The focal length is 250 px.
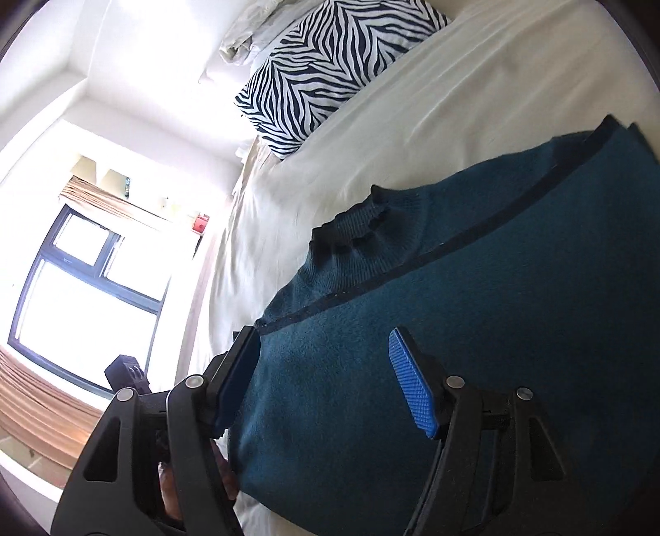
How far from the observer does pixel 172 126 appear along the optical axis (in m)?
1.672

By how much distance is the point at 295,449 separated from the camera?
200mm

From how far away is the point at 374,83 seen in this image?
404 mm

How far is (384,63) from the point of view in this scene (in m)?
0.404

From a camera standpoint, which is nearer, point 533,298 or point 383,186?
point 533,298

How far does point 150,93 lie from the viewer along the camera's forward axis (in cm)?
136.7

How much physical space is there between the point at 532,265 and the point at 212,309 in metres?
0.669

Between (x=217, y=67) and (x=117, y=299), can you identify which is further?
(x=117, y=299)

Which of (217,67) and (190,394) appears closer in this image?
(190,394)

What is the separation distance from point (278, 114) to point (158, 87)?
1.738 meters

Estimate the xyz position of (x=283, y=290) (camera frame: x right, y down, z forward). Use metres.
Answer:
(-0.054, 0.035, 0.337)

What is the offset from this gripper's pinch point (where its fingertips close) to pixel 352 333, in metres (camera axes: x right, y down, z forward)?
(0.023, 0.023, 0.083)

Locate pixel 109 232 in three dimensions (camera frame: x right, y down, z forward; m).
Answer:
(-2.215, -0.326, 1.928)

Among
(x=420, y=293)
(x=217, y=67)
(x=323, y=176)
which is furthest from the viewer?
(x=217, y=67)

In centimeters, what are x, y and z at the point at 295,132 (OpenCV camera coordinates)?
(-7.4, -34.6, 60.9)

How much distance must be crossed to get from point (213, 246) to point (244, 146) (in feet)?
2.937

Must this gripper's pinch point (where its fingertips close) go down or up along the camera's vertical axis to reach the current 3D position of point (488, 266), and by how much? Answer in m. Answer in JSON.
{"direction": "up", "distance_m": 0.035}

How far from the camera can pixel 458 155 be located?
18.8 cm

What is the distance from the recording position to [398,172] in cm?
24.8

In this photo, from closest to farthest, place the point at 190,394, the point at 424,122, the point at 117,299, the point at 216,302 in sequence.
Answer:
the point at 190,394
the point at 424,122
the point at 216,302
the point at 117,299

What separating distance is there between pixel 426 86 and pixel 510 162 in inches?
8.11

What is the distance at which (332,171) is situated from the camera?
381mm

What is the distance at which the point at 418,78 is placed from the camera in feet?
0.935

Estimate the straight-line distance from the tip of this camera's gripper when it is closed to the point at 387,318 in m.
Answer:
0.078

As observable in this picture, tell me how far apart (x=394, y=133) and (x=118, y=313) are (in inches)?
103.00

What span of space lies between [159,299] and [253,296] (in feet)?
7.404

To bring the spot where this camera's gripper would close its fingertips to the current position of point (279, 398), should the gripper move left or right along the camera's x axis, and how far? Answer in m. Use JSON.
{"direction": "left", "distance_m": 0.052}
